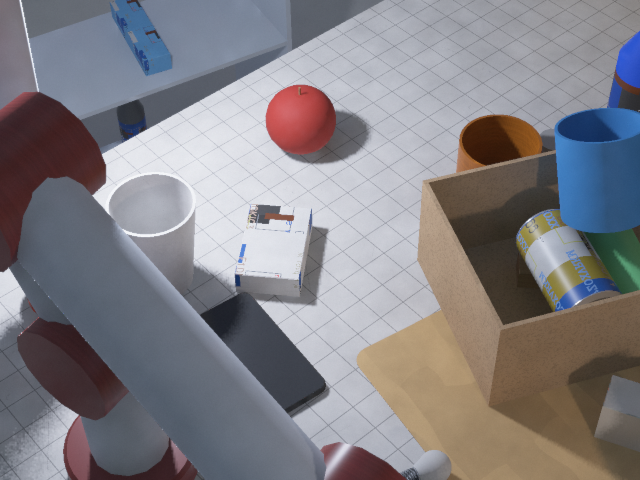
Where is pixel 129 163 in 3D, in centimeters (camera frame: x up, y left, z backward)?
(9.0, 22.4, -137.5)

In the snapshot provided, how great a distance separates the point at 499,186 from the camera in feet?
3.975

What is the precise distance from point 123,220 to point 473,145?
0.402 meters

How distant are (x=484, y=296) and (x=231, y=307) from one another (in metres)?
0.281

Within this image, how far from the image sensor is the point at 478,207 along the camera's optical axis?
1.226m

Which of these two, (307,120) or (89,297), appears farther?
(307,120)

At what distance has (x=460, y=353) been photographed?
117.9cm

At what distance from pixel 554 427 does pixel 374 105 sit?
496 mm

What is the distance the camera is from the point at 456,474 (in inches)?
42.70

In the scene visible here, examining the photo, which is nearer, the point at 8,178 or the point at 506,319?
the point at 8,178

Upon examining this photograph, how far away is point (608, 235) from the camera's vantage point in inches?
47.03

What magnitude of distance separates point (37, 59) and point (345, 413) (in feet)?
3.947

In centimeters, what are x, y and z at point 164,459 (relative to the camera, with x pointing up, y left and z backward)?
(-19.9, 14.1, -106.1)

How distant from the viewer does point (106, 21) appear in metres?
2.167

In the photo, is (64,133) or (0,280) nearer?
(64,133)

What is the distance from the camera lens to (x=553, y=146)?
1.317 metres

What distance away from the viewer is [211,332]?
2.718 ft
